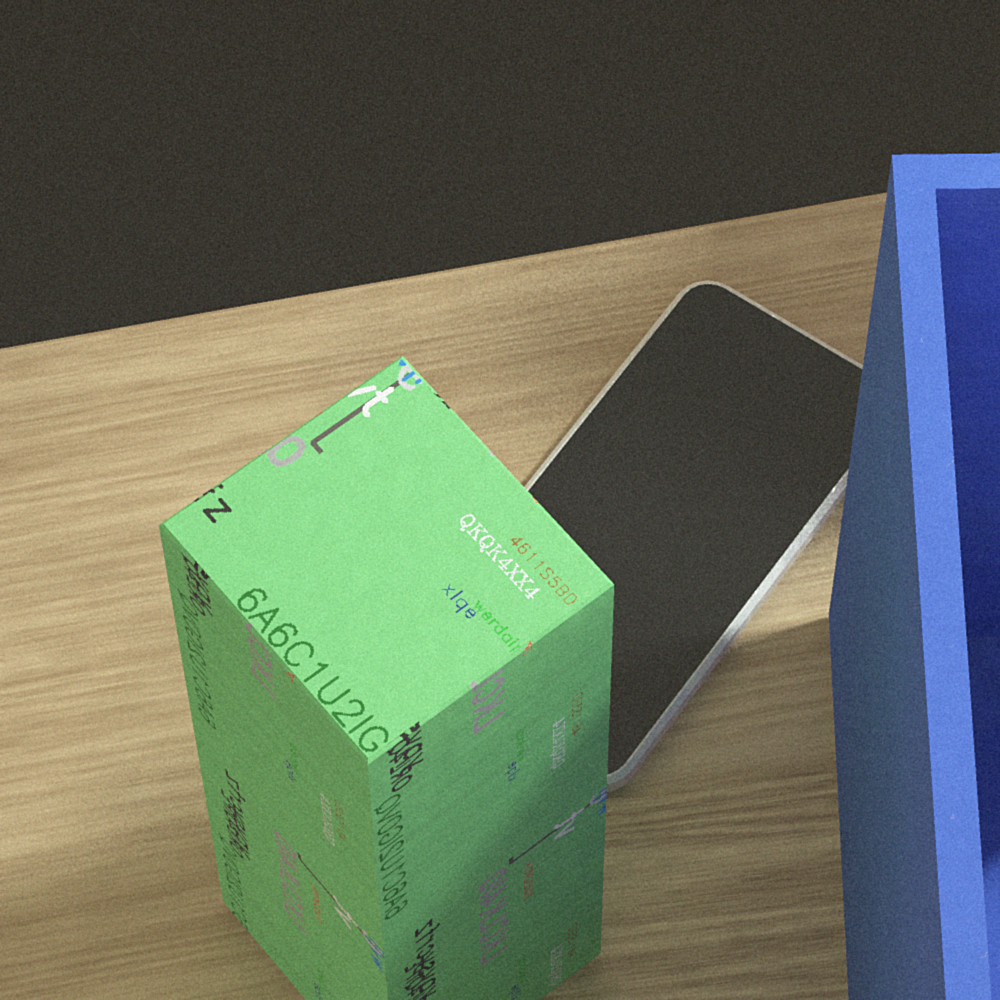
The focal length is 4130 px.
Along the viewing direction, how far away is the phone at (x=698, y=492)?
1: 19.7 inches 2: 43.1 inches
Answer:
2
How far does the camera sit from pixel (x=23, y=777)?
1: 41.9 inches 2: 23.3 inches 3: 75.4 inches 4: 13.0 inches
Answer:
1
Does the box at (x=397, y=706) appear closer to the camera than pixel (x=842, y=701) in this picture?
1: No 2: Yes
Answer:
2
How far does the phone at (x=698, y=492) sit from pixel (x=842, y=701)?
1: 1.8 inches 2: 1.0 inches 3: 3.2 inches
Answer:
3
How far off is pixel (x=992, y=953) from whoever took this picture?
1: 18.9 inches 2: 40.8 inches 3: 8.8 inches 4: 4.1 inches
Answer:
2
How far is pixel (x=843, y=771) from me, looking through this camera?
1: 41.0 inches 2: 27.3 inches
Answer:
1
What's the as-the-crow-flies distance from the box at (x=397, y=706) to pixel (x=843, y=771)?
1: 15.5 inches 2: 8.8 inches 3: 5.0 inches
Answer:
2
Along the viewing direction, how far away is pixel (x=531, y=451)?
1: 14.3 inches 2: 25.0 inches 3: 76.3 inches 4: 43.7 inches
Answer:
4
